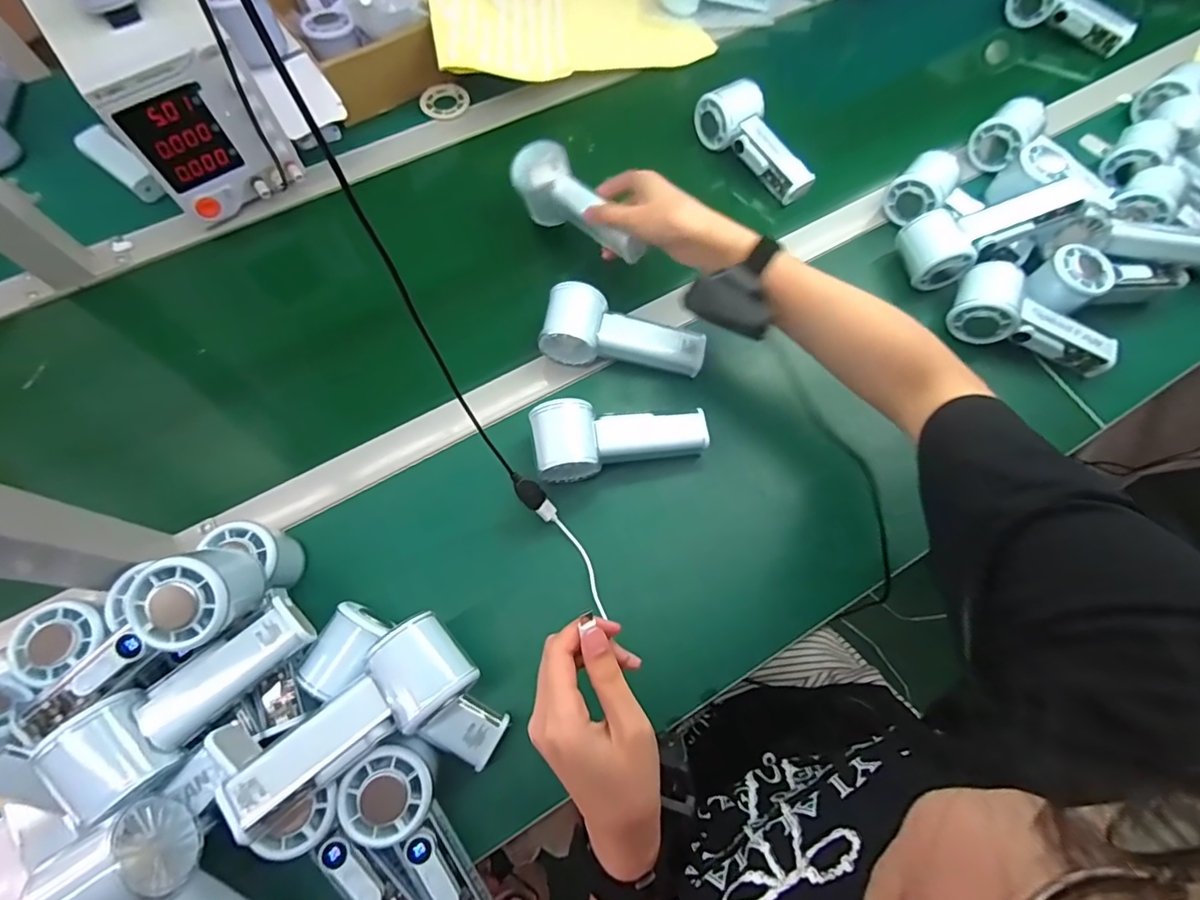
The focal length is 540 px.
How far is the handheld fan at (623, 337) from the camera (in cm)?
50.3
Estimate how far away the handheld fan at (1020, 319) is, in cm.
52.0
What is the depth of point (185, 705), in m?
0.319
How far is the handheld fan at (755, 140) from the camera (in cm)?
60.6
